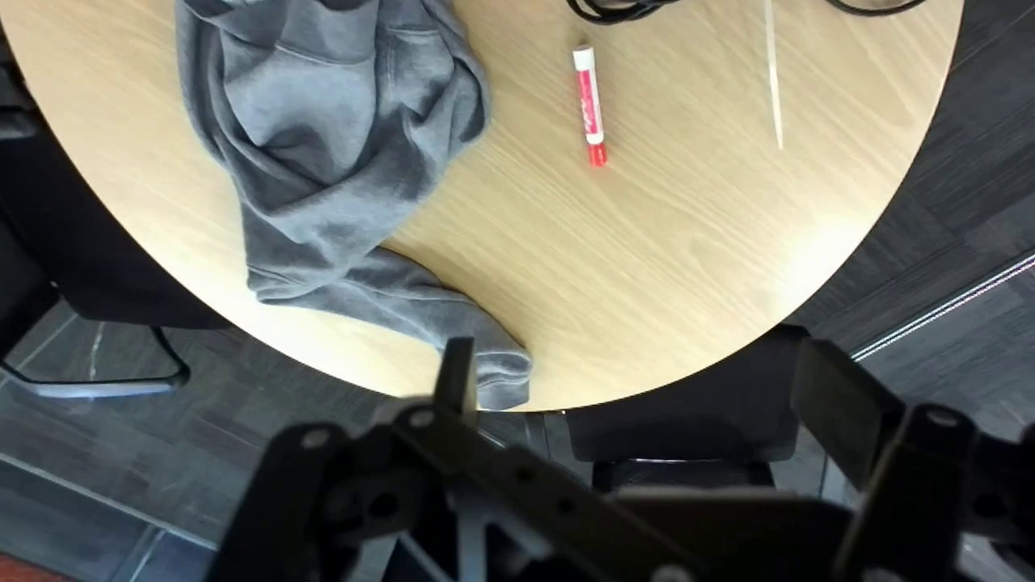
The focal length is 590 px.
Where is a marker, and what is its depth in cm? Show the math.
Pixel: (584, 51)
Opposite edges: (582, 45), (600, 167)
Size in the image = √((600 - 582)² + (167 - 45)²) = 123 px
Real size ≈ 12.2 cm
Depth = focal length · real size / size in the image = 590 · 12.2 / 123 = 58.5 cm
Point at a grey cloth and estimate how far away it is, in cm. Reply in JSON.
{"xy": [335, 91], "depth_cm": 52.1}
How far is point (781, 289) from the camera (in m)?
0.689
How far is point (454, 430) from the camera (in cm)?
11.1
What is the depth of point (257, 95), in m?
0.527
